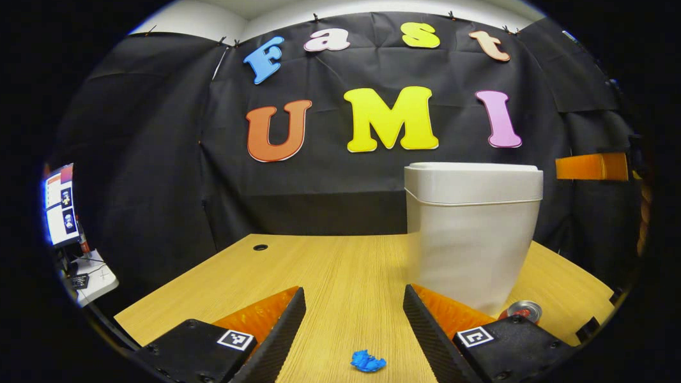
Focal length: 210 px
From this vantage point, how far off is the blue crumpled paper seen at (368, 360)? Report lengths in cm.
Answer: 19
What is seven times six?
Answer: Seven times six is forty-two.
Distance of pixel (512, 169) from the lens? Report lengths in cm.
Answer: 17
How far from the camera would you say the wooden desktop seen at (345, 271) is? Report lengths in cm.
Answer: 46
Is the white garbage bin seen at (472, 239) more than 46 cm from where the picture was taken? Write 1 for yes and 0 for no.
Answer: 0
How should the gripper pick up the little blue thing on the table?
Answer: Lower the open fingers on either side of it, close them gently until it is held, and then lift it straight up.
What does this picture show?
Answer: A gripper with two fingers reaches over a wooden table holding a white bin and a small crumpled blue item, with colorful letters on a black curtain behind.
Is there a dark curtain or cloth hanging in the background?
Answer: Yes, black cloth hangs behind the table.
